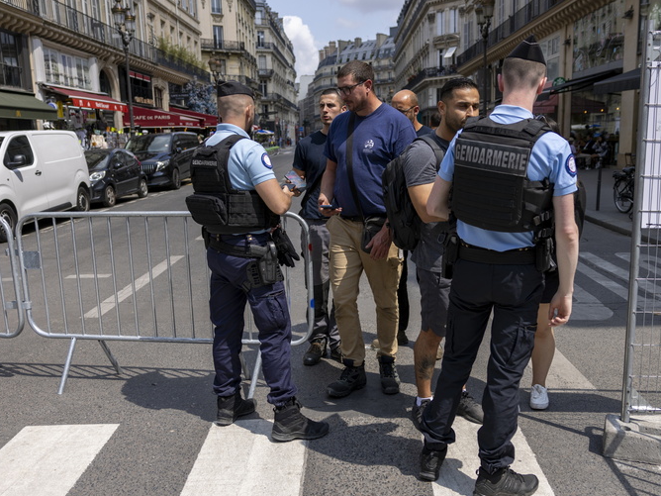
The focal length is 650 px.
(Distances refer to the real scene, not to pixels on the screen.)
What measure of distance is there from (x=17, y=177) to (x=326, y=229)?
9080mm

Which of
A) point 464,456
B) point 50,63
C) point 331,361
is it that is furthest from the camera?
point 50,63

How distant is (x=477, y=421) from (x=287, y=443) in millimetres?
1134

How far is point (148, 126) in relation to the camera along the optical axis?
33.2 meters

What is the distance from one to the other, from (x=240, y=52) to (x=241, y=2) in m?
7.85

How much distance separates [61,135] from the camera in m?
14.1

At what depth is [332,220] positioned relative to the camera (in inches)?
168

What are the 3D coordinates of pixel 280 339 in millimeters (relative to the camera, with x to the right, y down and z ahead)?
(-276, 504, 3569)

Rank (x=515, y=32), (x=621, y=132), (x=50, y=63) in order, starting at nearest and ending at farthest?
(x=621, y=132) → (x=50, y=63) → (x=515, y=32)

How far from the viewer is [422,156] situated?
3396mm

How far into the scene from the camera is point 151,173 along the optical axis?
2064 centimetres

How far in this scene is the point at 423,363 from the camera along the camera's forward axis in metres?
3.69

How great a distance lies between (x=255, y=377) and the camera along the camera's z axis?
428 centimetres

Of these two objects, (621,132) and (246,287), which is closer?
(246,287)

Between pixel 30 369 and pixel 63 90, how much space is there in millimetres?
25535

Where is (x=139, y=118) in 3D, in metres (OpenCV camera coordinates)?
(-9.88, -6.69, 33.57)

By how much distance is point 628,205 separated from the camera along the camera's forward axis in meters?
12.9

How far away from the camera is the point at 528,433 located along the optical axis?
3.62m

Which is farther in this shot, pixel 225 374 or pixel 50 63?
pixel 50 63

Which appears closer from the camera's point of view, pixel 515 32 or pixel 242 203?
pixel 242 203

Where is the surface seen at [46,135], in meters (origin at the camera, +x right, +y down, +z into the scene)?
(-5.85, -2.32, 13.39)

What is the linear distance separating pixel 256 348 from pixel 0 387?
185cm

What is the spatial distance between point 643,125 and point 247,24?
82.7 m
